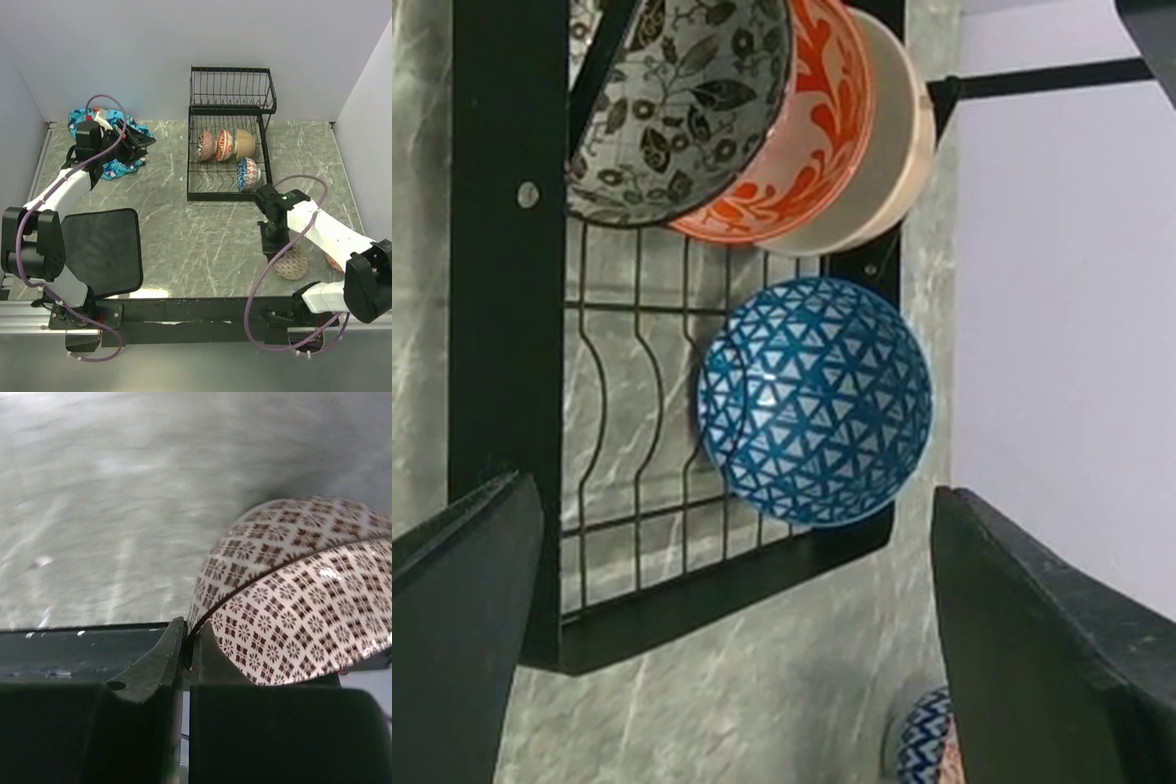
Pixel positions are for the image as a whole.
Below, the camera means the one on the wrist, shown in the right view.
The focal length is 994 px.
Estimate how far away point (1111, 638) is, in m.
0.088
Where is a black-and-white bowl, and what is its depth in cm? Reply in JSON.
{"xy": [684, 64], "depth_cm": 38.9}
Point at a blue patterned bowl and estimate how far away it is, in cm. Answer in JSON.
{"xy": [815, 401], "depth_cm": 48.1}
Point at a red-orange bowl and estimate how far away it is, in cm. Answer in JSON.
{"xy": [815, 117], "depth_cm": 43.7}
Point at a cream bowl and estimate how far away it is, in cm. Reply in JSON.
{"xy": [901, 148], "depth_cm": 42.9}
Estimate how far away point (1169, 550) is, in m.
0.791
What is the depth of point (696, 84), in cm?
38.7
